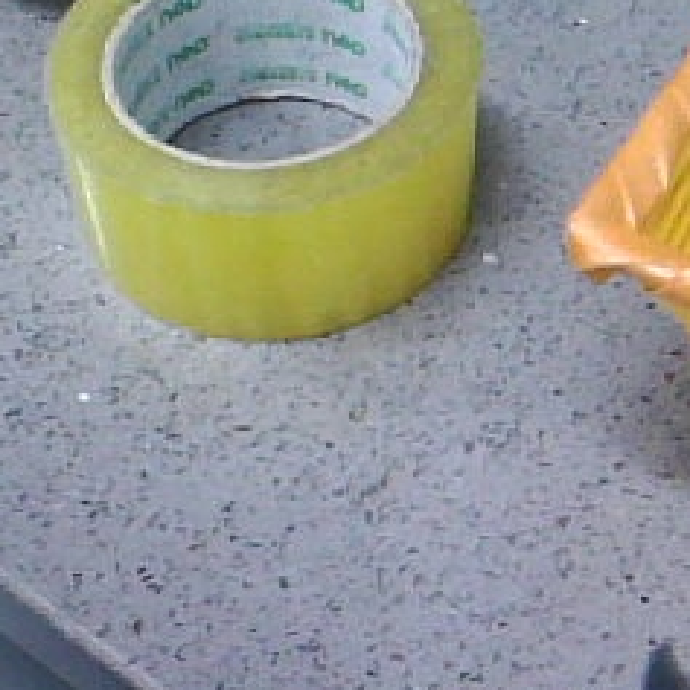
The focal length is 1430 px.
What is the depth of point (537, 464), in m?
0.343
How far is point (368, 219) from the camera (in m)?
0.344
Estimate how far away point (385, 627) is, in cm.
32.0
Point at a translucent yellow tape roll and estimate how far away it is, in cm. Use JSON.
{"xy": [260, 10], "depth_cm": 39.8}
